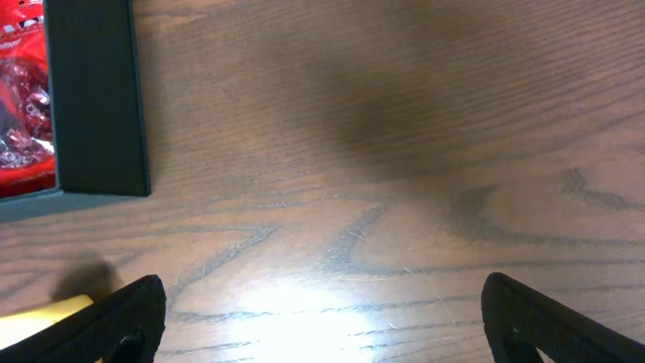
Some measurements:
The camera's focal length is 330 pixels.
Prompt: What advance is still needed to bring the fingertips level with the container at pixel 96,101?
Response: 14.3 cm

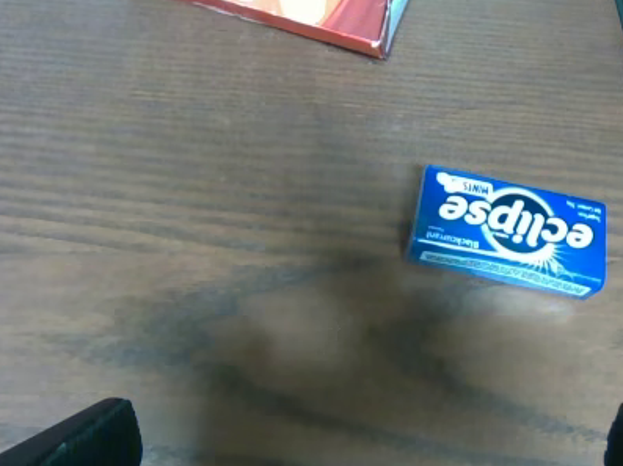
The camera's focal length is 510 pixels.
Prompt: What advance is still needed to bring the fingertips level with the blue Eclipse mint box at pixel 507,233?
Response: 11.0 cm

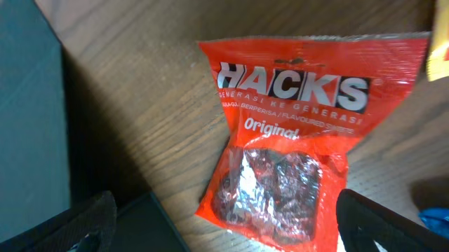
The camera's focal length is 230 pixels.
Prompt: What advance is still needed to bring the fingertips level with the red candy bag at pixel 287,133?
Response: 4.9 cm

